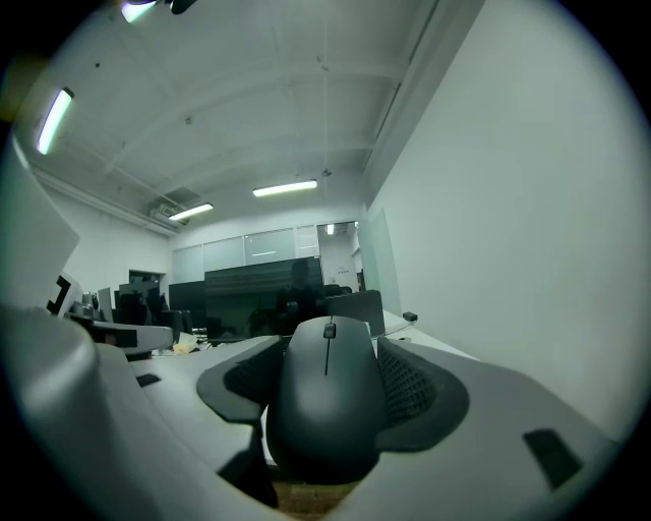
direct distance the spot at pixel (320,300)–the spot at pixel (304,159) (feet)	13
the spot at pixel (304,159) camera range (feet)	11
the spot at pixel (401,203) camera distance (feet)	7
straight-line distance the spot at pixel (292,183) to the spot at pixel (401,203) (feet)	7
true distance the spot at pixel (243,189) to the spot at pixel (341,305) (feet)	15
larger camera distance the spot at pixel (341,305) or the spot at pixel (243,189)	spot at pixel (243,189)
